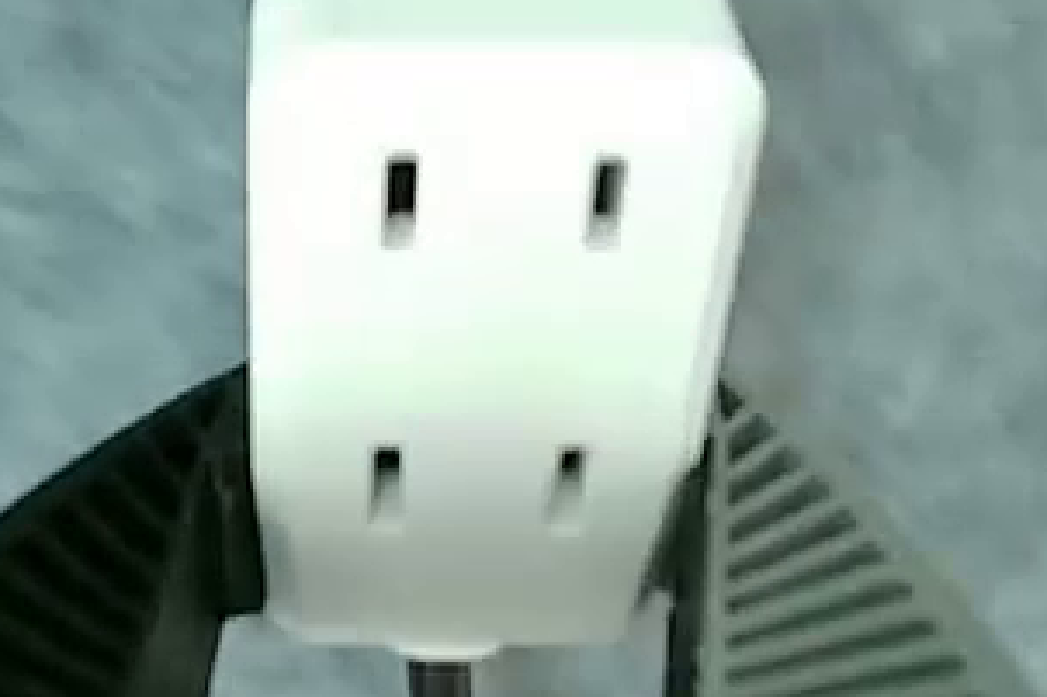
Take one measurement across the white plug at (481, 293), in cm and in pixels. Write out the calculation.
Actual size ≈ 3.0 cm
Edge pixels: (251, 289), (730, 298)
Apparent size = √((730 - 251)² + (298 - 289)²) = 479 px
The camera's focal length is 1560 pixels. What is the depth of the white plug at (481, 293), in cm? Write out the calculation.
Distance from the camera = focal length · actual size / apparent size = 1560 · 3.0 / 479 = 9.8 cm
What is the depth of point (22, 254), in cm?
11.2
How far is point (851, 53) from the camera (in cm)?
10.8
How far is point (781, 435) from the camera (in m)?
0.111
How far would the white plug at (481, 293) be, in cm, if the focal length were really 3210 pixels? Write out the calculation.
Distance from the camera = focal length · actual size / apparent size = 3210 · 3.0 / 479 = 20.1 cm
